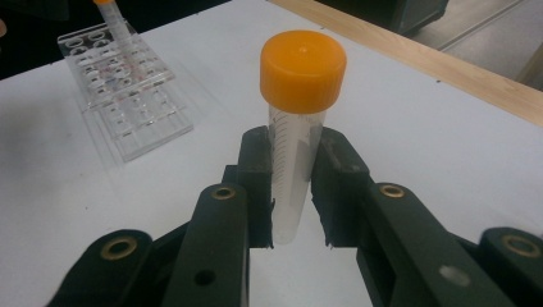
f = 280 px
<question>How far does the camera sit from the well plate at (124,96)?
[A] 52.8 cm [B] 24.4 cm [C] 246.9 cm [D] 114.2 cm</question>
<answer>B</answer>
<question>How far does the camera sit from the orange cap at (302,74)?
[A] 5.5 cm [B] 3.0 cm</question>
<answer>A</answer>
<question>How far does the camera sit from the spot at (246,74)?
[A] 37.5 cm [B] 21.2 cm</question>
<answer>A</answer>
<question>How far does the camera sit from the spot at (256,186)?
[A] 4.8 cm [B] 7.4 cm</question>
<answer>B</answer>
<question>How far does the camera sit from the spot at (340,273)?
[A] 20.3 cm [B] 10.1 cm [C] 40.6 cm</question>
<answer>A</answer>
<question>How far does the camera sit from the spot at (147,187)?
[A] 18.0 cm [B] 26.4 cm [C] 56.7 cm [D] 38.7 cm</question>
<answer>B</answer>
